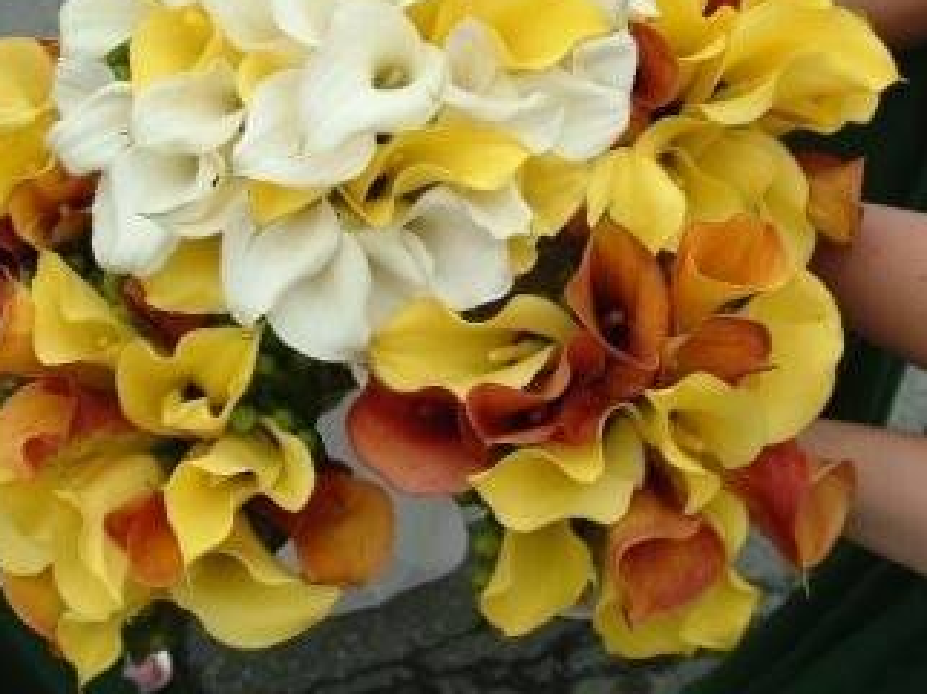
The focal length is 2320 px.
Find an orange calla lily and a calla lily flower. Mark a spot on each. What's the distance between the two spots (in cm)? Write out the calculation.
Orange calla lily: pixel (623, 306), depth ≈ 91.9 cm
Calla lily flower: pixel (798, 59), depth ≈ 96.9 cm
Offset across the image ≈ 12.8 cm
Depth offset = 96.9 - 91.9 = 5.0 cm
Straight-line distance = √(offset across the image² + depth offset²) = √(12.8² + 5.0²) = 13.7 cm
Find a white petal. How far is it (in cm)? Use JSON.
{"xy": [369, 76], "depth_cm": 89.6}
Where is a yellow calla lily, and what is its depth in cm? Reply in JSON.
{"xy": [467, 344], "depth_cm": 90.9}
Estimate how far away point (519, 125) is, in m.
0.910
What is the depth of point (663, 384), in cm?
90.6
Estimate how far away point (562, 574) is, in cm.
93.4
